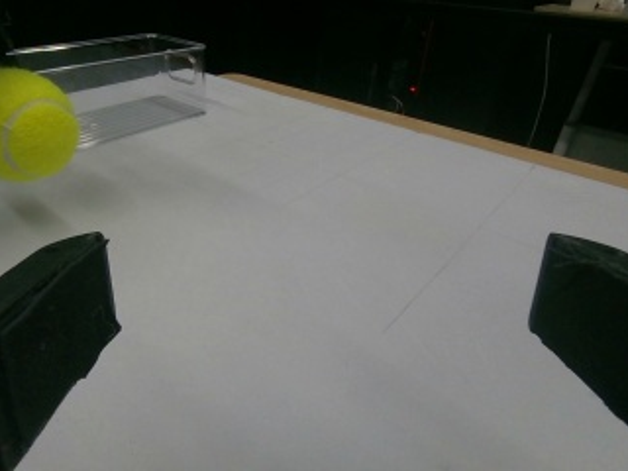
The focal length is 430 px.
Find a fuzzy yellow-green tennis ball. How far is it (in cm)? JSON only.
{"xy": [24, 152], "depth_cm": 24.3}
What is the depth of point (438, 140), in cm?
44.0
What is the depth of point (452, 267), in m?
0.260
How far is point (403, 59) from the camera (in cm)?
166.6
